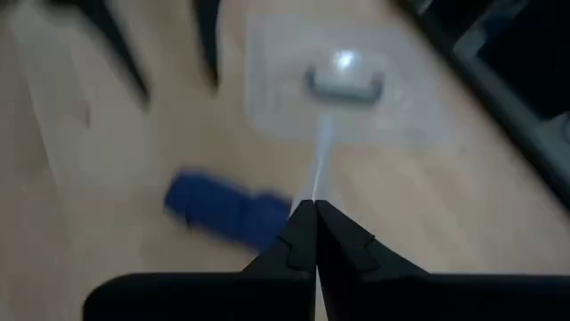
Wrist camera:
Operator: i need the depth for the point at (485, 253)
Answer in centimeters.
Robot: About 31.9 cm.
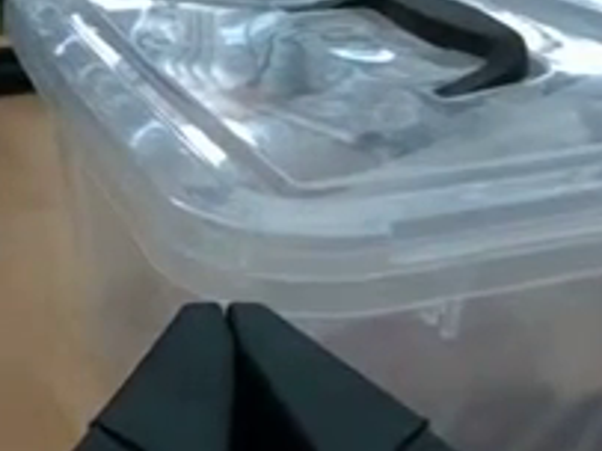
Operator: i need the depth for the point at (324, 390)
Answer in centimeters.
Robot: About 8.5 cm.
